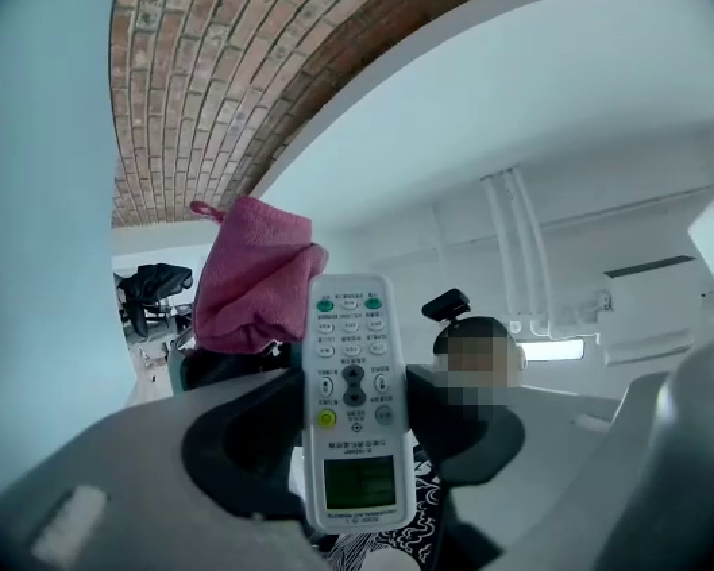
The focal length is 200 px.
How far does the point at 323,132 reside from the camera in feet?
1.915

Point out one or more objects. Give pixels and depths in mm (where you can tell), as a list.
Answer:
- white remote control (352, 401): 83 mm
- pink cloth (251, 278)

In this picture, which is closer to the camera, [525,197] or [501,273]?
[525,197]

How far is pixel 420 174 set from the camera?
1167 mm

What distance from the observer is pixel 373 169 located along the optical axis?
977 millimetres

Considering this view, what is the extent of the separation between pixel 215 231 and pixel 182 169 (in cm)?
80.7

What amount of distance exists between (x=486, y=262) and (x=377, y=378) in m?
2.225

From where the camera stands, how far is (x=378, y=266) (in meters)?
2.855

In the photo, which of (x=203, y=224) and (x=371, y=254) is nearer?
(x=203, y=224)

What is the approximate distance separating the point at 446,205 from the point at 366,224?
98.1cm

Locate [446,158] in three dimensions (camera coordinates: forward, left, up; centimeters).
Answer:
(96.8, -50.9, 71.0)

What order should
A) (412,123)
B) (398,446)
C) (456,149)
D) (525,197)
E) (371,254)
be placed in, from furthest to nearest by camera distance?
(371,254) → (525,197) → (456,149) → (412,123) → (398,446)

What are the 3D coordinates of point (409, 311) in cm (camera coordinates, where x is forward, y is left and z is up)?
(267.8, -70.3, -34.8)

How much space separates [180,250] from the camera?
123.1 cm

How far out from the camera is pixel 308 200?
3.972ft

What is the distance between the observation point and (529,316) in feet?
4.983

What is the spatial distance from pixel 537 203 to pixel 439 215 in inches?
39.17

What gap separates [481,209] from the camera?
5.712 feet
